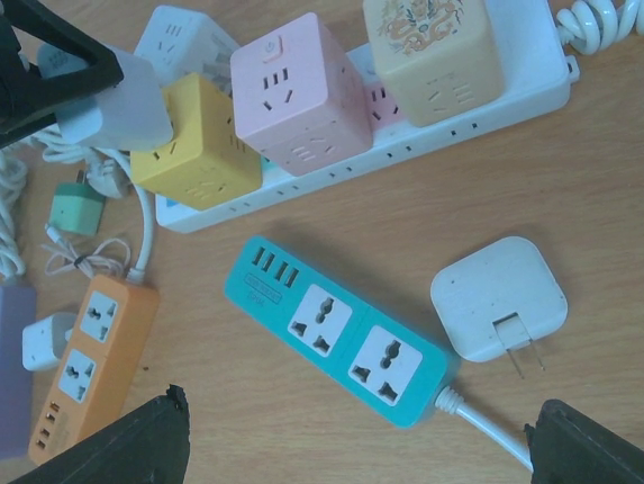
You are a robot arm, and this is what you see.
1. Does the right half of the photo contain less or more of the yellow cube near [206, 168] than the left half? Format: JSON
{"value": "less"}
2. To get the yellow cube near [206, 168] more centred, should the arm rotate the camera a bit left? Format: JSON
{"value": "yes"}
